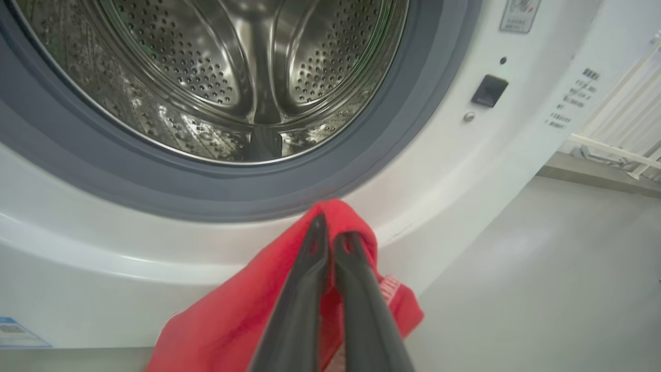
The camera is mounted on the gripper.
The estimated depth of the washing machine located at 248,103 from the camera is 0.483 m.
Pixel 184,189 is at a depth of 0.225 m.
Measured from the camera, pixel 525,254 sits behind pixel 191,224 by 0.564 m.
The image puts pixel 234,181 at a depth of 0.250 m.
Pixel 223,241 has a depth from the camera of 0.261 m.
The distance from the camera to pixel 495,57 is 0.177 m.
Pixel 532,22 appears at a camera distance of 0.164 m.
